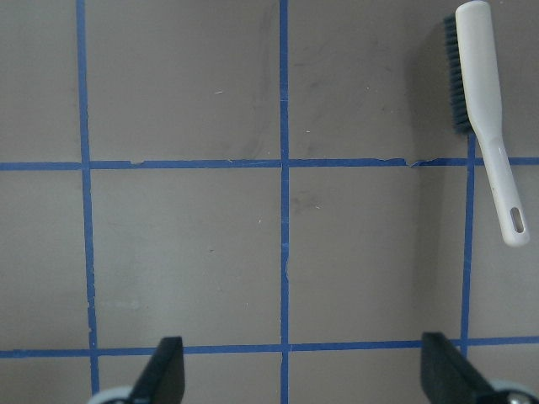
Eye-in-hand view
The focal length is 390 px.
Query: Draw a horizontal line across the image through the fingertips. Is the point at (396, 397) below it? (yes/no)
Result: Yes.
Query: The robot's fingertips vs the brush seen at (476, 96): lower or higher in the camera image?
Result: The robot's fingertips are lower in the camera image.
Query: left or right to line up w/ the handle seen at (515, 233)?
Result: Horizontally, the handle seen at (515, 233) is offset from the gripper to the right.
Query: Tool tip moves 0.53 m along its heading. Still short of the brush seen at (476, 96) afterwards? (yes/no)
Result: no
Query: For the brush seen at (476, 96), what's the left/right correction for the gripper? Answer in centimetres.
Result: The lateral shift required before the jaws line up with the brush seen at (476, 96) is 21.5 cm to the right.
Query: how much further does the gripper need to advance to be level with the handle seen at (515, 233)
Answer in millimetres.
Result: Along where the gripper points, the separation between its tips and the handle seen at (515, 233) is 259 mm.
